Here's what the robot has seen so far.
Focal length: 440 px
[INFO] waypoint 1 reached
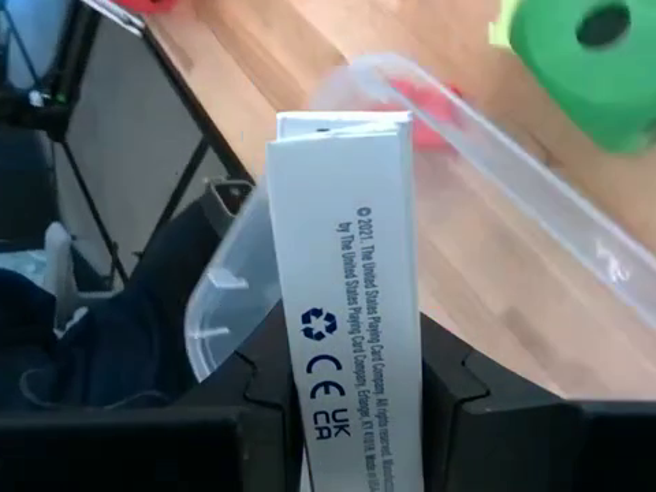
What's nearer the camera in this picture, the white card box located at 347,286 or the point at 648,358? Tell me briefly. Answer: Closer: the white card box located at 347,286
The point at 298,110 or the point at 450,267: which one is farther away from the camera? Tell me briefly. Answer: The point at 298,110, by depth.
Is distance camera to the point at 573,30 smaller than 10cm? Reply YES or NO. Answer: NO
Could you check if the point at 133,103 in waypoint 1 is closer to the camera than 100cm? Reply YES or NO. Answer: NO
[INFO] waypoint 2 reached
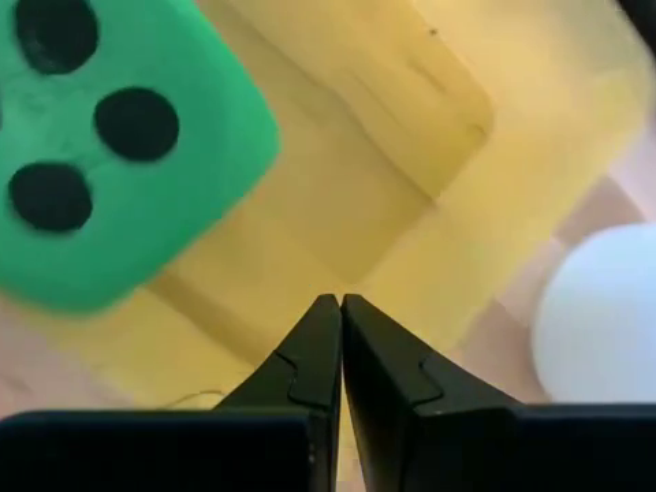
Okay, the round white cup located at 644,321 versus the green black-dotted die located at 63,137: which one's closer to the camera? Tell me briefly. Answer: the green black-dotted die
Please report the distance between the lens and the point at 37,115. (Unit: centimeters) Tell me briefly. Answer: Looks like 9.3cm.
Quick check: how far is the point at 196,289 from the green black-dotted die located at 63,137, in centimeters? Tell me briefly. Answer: Somewhere around 10.1cm.
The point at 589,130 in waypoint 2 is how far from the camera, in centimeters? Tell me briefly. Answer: Approximately 22.9cm.
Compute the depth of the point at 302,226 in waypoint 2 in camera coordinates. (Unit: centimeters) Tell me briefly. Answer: 19.5cm.
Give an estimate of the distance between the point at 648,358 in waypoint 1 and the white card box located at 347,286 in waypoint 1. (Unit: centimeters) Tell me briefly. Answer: 24.4cm
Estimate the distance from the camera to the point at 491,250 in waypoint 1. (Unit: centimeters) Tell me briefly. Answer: Roughly 28.6cm from the viewpoint.
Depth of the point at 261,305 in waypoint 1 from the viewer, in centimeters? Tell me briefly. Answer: I'd estimate 24.8cm.
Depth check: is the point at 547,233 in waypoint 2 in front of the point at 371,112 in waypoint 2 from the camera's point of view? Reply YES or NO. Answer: NO
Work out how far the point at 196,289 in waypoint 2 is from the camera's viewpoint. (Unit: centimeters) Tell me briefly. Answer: Somewhere near 18.7cm.
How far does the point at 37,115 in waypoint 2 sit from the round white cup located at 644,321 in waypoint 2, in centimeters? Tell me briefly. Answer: I get 23.9cm.
